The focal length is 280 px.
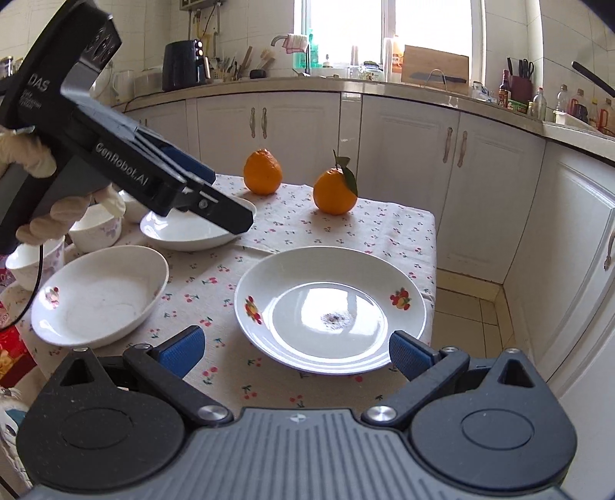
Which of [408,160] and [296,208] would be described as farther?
[408,160]

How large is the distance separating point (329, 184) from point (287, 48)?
4.050 ft

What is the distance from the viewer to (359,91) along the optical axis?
36.03 inches

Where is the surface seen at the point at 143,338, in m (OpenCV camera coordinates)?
(-0.151, 0.073, 0.245)

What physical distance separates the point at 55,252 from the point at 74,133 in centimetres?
29.3

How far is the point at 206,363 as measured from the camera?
0.232 meters

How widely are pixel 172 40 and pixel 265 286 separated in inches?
89.81

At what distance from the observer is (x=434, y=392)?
0.064m

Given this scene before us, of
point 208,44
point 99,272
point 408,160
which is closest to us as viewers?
point 99,272

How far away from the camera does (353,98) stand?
968 mm

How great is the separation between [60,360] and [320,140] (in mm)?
1149

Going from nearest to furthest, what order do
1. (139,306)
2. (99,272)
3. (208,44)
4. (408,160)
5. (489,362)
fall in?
1. (489,362)
2. (139,306)
3. (99,272)
4. (408,160)
5. (208,44)

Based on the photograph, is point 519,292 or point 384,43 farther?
point 384,43

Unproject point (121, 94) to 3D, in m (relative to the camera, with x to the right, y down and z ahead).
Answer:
(-1.188, -1.145, 1.404)

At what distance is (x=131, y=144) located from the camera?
10.9 cm

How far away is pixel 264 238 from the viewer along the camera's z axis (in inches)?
16.83

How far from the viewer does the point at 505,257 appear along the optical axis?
1003 millimetres

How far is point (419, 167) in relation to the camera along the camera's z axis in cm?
100.4

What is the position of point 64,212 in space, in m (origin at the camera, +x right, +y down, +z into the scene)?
(-0.158, -0.035, 0.144)

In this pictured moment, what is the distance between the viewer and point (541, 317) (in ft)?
2.097

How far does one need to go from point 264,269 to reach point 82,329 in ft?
0.721

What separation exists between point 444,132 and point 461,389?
3.585ft

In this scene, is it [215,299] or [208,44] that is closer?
[215,299]
